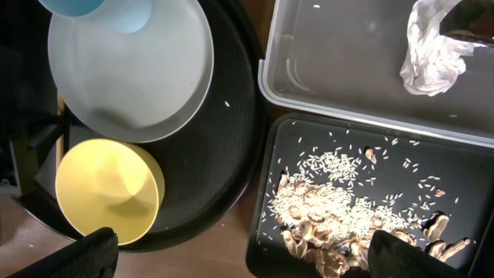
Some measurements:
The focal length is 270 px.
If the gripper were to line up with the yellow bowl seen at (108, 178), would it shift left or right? left
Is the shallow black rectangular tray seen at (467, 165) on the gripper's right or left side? right
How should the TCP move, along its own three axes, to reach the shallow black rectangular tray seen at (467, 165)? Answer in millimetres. 243 millimetres right, 66 millimetres down, 179 millimetres forward
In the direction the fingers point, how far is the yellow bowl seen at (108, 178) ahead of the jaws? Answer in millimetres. 212 millimetres
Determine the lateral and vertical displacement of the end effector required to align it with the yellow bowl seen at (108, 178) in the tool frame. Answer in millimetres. 169 millimetres left, 105 millimetres down
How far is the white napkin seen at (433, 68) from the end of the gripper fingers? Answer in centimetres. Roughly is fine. 24 centimetres
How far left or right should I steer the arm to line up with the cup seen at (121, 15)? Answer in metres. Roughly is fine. 0.11 metres left
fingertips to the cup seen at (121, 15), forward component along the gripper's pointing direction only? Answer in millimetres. 197 millimetres
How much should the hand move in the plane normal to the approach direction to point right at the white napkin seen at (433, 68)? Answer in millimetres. 167 millimetres right, 38 millimetres up
